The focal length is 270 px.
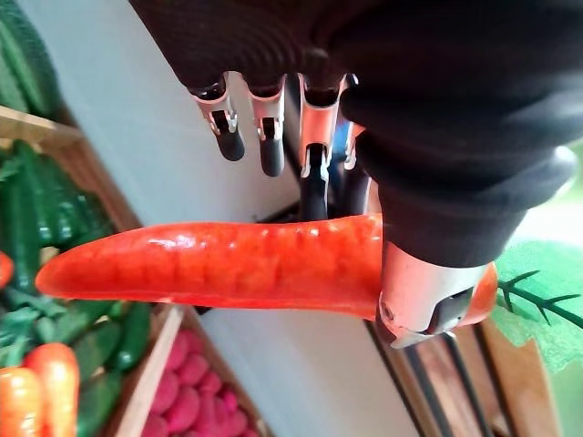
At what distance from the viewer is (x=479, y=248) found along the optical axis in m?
0.073

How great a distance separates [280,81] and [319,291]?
9.8 cm

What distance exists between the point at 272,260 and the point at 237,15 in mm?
85

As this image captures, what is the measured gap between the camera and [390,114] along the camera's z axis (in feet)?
0.186

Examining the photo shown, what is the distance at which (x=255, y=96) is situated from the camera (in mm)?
139

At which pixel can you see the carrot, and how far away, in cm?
(228,269), 12.1 cm

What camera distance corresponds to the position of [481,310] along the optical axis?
11.1cm

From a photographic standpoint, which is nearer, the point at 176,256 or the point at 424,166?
the point at 424,166

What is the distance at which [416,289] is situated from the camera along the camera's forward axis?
0.291ft

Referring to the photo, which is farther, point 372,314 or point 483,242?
point 372,314

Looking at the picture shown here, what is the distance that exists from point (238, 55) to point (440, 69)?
58mm

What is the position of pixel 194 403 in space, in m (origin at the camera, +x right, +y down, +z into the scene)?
(-0.256, 0.432, 0.675)

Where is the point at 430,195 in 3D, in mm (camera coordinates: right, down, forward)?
(30, -7, 64)

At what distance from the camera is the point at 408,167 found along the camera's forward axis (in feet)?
0.214

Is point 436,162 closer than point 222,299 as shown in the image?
Yes

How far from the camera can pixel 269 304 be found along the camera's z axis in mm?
123

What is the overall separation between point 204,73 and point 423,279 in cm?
9.8

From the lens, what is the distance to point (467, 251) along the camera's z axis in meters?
0.074
